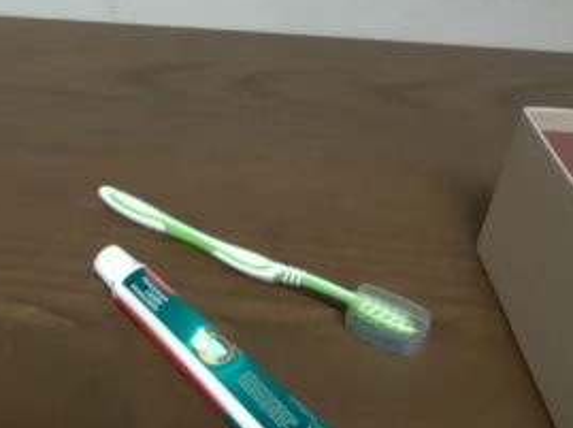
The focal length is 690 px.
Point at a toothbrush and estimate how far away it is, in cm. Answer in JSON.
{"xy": [388, 318], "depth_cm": 31.7}
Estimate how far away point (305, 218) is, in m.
0.401
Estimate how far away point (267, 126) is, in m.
0.484
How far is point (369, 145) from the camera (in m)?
0.474
